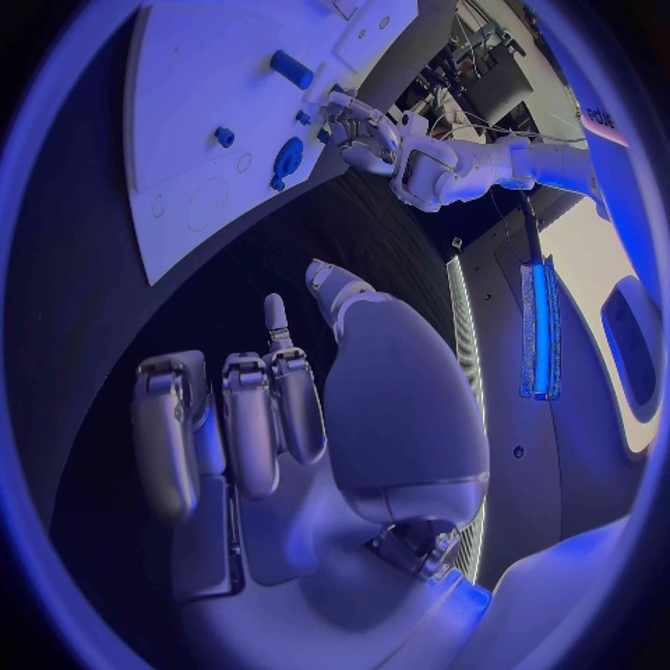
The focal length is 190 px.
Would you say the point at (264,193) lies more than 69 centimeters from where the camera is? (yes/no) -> No
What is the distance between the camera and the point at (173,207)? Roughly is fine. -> 13 centimeters
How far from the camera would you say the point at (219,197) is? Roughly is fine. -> 19 centimeters
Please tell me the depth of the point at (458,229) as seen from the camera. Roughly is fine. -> 215 centimeters
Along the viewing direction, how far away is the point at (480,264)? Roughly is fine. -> 190 centimeters
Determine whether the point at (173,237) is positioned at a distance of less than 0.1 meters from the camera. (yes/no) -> No
